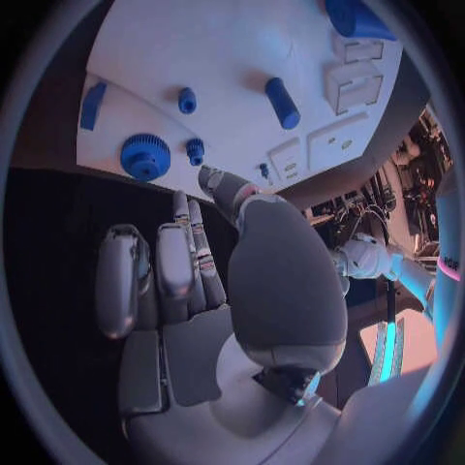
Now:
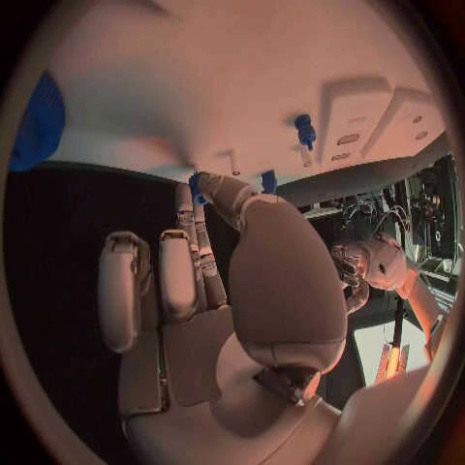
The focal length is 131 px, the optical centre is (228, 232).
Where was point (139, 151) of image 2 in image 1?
[187, 184]
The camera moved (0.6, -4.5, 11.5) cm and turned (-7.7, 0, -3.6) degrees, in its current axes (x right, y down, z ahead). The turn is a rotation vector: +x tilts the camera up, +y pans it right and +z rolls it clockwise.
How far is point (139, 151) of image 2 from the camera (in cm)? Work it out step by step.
In image 1: (187, 184)
Lens distortion: too large to triangulate
Depth ≈ 8.1 cm
